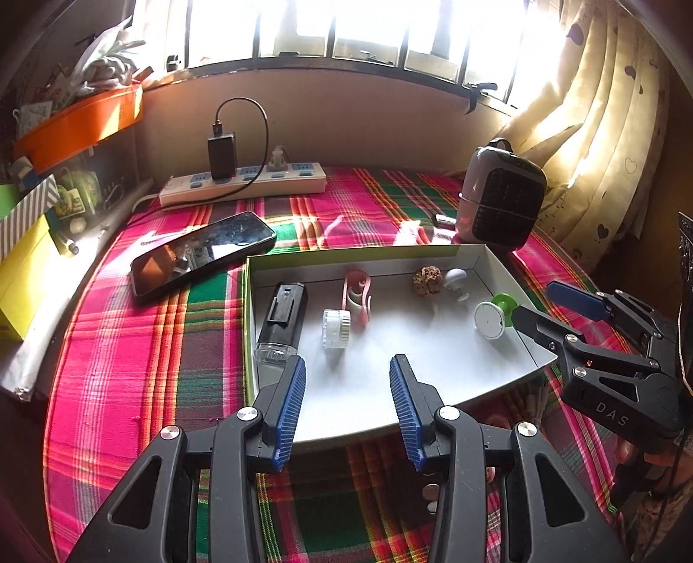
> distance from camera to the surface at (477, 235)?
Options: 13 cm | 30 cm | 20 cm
30 cm
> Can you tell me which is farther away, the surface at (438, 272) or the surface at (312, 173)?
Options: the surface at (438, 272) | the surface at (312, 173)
the surface at (312, 173)
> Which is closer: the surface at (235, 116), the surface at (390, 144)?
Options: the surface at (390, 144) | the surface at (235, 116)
the surface at (235, 116)
